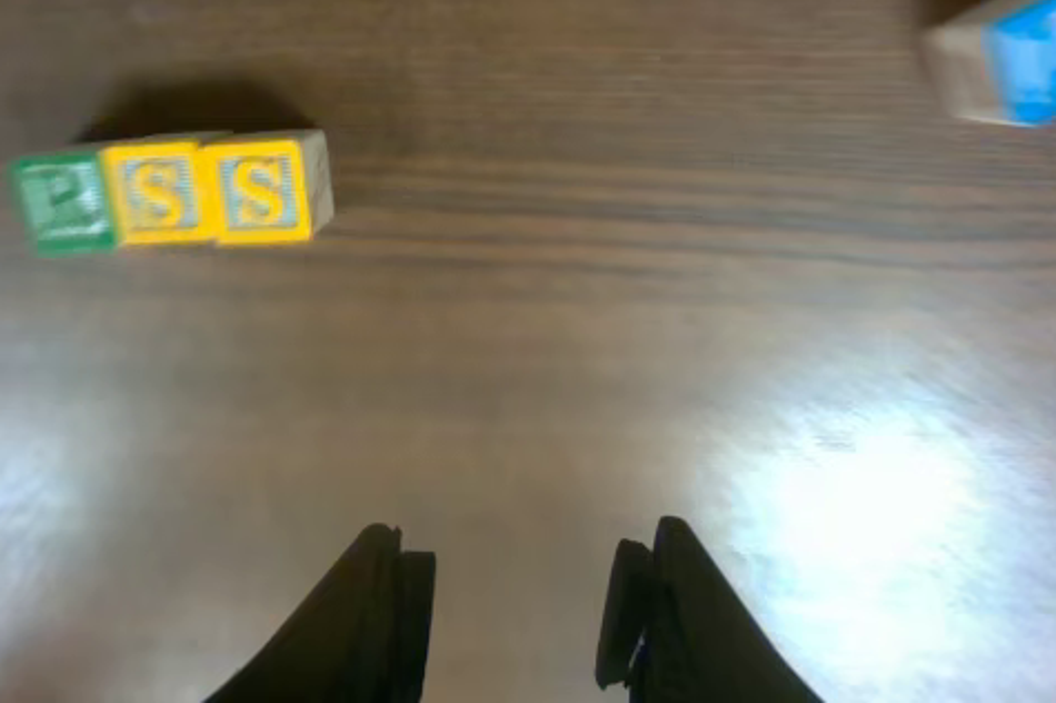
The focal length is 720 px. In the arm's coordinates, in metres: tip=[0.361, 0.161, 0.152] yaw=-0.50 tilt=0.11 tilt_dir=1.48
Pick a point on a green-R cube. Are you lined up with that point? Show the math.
Green-R cube: at (61, 183)
Where the gripper would land: (499, 247)
Gap right in the picture ~ -0.133 m
Gap up in the picture ~ 0.026 m
Picture right, in the arm's axes = (cos(yaw), sin(yaw)) = (cos(-0.50), sin(-0.50)) = (0.878, -0.479)
Picture up, in the arm's axes = (-sin(yaw), cos(yaw)) = (0.479, 0.878)
Move = gap right * picture right + gap up * picture up = -0.133 * (0.878, -0.479) + 0.026 * (0.479, 0.878) = (-0.104, 0.087) m
New position = tip + move = (0.361, 0.161) + (-0.104, 0.087) = (0.257, 0.248) m
Length of the move = sqrt((-0.104)**2 + 0.087**2) = 0.136 m
Lined up (within 0.02 m)? 0.136 >= 0.02, so no
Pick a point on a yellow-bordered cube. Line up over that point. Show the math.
Yellow-bordered cube: at (158, 179)
Where the gripper would land: (499, 247)
Gap right in the picture ~ -0.102 m
Gap up in the picture ~ 0.028 m
Picture right, in the arm's axes = (cos(yaw), sin(yaw)) = (cos(-0.50), sin(-0.50)) = (0.878, -0.479)
Picture up, in the arm's axes = (-sin(yaw), cos(yaw)) = (0.479, 0.878)
Move = gap right * picture right + gap up * picture up = -0.102 * (0.878, -0.479) + 0.028 * (0.479, 0.878) = (-0.076, 0.073) m
New position = tip + move = (0.361, 0.161) + (-0.076, 0.073) = (0.285, 0.234) m
Length of the move = sqrt((-0.076)**2 + 0.073**2) = 0.105 m
Lined up before moving (within 0.02 m)? 0.105 >= 0.02, so no
